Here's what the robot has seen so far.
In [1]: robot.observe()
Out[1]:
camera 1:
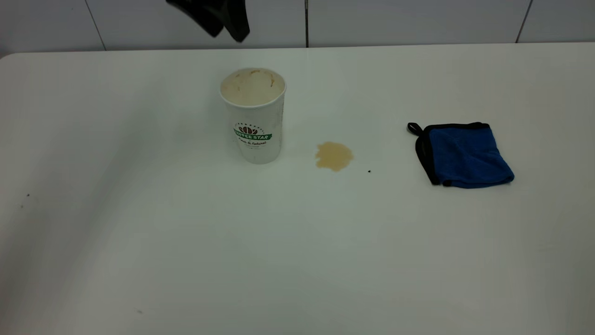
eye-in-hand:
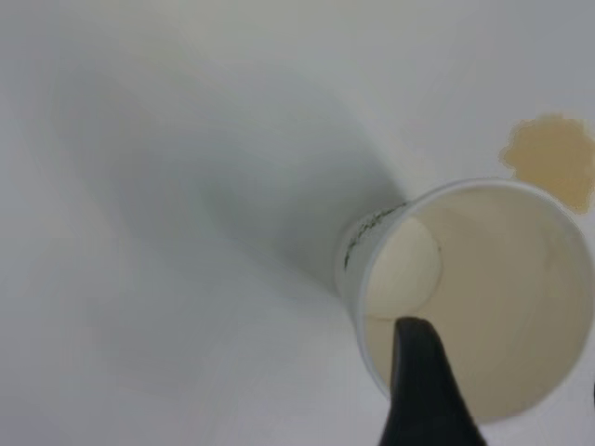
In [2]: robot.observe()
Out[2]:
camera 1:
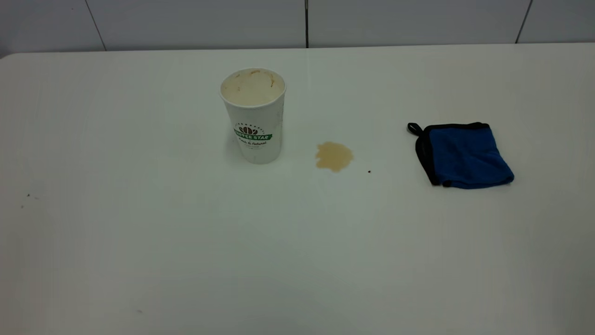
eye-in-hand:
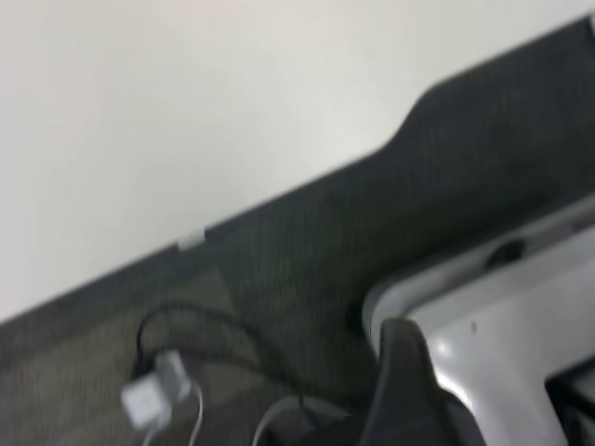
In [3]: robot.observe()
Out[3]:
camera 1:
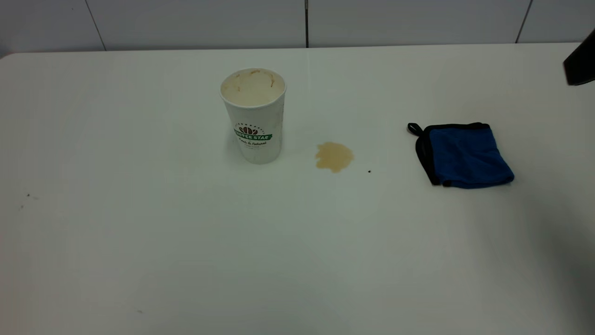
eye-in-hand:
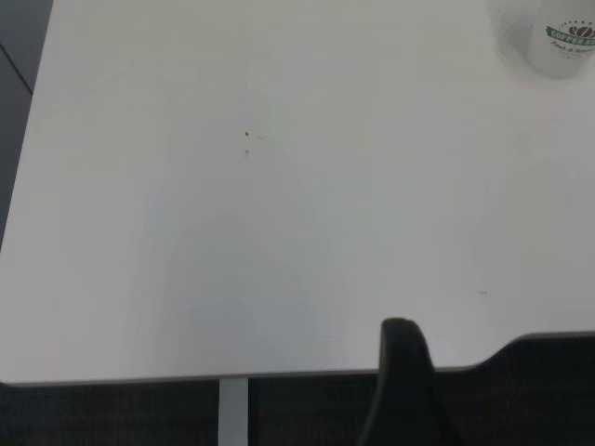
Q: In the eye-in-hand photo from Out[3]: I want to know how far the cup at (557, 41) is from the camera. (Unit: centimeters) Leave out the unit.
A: 54.9
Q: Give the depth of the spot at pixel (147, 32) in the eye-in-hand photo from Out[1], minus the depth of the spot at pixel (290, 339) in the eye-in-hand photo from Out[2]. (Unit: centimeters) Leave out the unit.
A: -89.4
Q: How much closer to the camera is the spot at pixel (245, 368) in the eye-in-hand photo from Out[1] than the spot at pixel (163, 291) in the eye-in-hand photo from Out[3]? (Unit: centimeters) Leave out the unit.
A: 17.5
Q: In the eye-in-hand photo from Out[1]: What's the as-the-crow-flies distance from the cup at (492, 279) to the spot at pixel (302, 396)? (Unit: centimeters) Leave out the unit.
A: 12.7
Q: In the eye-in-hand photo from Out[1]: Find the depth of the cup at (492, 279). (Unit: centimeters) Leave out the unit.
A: 26.6
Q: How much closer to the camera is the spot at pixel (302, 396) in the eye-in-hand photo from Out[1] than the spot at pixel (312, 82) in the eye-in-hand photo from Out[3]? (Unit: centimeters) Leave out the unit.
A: 26.7
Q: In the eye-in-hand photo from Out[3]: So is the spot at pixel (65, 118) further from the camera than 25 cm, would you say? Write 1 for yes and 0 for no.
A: 1
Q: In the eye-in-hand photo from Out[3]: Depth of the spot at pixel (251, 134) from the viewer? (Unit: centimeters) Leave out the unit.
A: 56.3
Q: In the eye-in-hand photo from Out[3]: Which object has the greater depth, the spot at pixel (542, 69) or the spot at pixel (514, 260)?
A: spot at pixel (542, 69)
